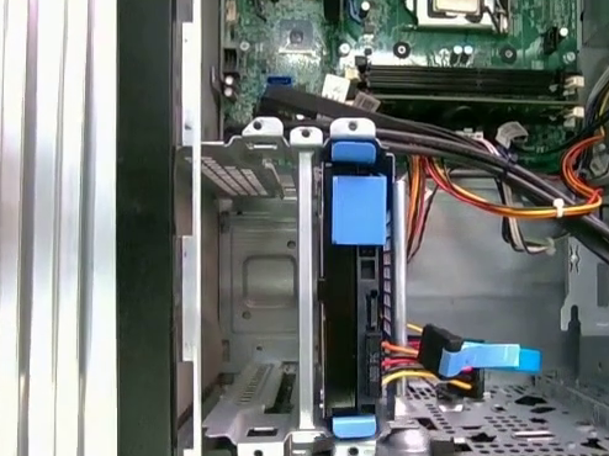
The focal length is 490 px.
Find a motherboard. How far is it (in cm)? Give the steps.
Location: (457, 47)
Edge pixels: (222, 55), (577, 55)
Span in the image = 577 - 222 = 355 px
Real span ~ 24.2 cm
Depth = focal length * real span / span in the image = 490 * 24.2 / 355 = 33.4 cm
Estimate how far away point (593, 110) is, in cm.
33.0
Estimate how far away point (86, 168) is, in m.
0.334
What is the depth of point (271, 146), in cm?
19.5
